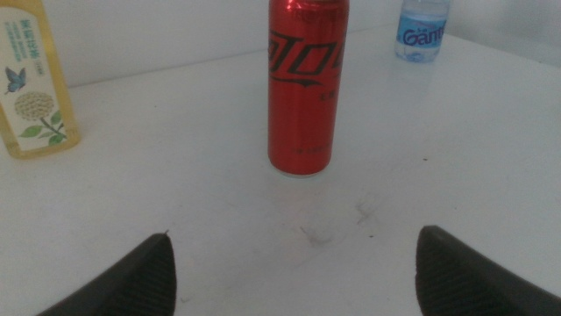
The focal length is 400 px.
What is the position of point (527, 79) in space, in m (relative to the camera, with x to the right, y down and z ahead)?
(0.327, -0.109, 0.537)

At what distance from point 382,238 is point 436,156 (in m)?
0.13

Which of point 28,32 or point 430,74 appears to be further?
point 430,74

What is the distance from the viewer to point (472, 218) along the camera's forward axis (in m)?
0.30

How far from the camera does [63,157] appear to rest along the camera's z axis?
362 millimetres

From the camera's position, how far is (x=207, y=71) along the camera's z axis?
0.54 metres

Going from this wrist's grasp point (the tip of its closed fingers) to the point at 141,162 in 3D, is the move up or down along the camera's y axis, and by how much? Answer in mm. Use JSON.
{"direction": "up", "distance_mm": 26}

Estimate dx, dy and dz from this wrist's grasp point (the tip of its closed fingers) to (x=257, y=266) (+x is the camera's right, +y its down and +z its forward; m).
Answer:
(-0.022, 0.041, 0.143)

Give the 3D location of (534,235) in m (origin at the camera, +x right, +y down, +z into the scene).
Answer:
(0.182, 0.055, 0.290)

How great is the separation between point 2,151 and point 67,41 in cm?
16.1

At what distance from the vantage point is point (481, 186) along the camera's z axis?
33.8cm

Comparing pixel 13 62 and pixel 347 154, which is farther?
pixel 347 154

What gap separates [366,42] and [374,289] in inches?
19.50

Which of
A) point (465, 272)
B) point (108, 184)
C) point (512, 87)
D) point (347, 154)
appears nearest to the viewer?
point (465, 272)

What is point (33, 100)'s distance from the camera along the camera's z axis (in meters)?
0.33

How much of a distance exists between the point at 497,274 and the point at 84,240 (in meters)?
0.27

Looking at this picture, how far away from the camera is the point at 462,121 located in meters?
0.43

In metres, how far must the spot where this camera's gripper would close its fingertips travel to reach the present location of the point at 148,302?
0.04

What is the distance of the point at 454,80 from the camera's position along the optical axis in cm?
52.9

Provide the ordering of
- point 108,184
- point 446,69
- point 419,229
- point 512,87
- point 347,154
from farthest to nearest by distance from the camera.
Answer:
point 446,69
point 512,87
point 347,154
point 108,184
point 419,229

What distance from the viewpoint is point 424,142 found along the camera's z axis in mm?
395

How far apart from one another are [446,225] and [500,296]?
0.23m

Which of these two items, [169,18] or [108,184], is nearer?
[108,184]

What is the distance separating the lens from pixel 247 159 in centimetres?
36.5

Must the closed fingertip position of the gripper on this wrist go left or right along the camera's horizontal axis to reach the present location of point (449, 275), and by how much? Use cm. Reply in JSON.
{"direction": "right", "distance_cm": 3.6}

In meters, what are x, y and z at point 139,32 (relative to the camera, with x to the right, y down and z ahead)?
(-0.183, -0.161, 0.505)

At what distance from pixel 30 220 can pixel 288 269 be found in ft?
0.64
